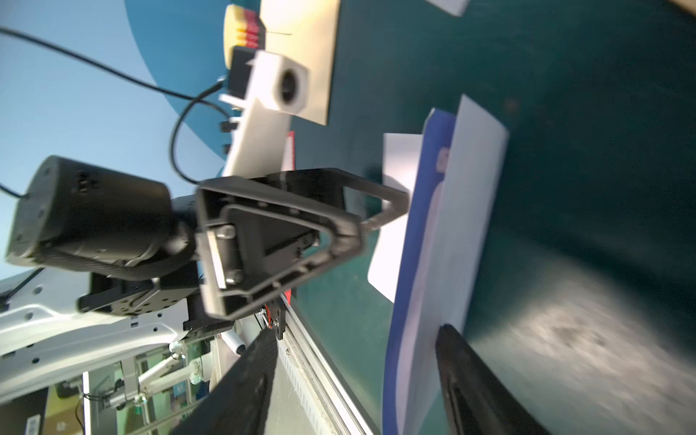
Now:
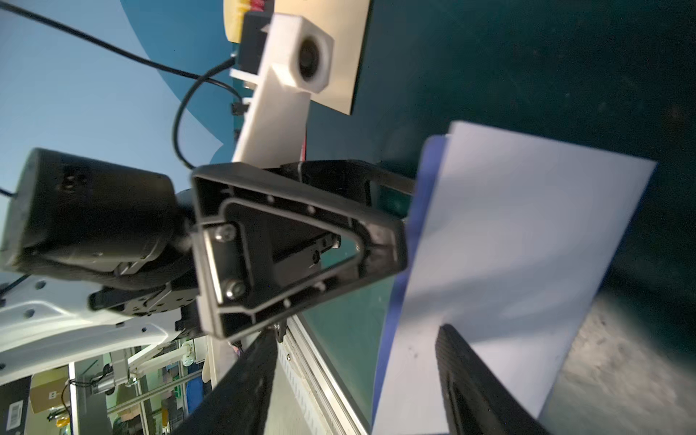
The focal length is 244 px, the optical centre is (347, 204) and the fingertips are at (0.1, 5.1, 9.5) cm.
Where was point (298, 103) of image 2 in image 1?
[280, 122]
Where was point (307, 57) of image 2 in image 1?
[287, 84]
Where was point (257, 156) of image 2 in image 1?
[246, 168]
